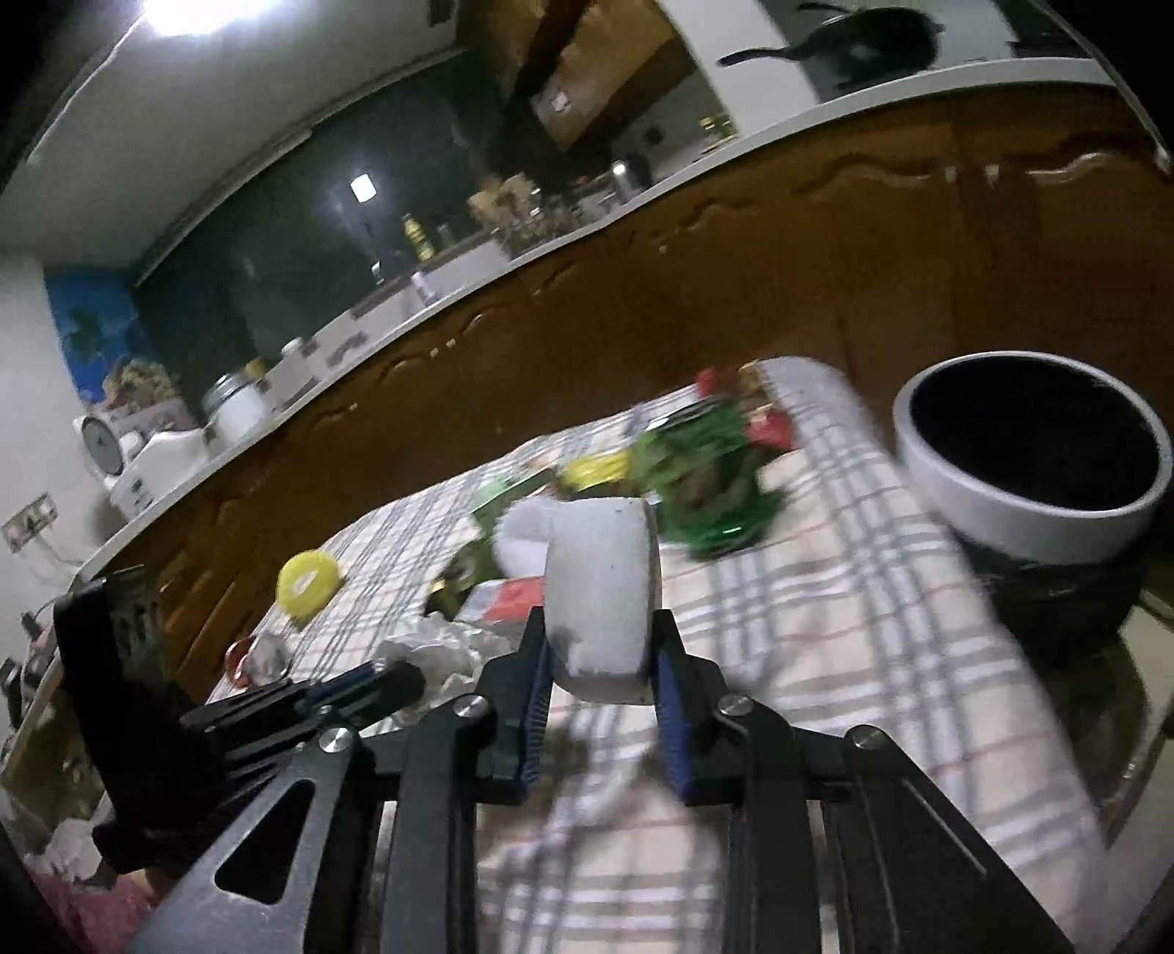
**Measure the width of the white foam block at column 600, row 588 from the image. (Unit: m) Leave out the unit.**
0.028

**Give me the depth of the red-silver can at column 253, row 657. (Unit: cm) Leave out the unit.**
34.5

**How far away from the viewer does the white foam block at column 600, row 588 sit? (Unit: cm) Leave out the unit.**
11.3

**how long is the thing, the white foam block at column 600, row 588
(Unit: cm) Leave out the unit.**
5.5

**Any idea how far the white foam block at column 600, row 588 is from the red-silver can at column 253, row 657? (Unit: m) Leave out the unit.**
0.441

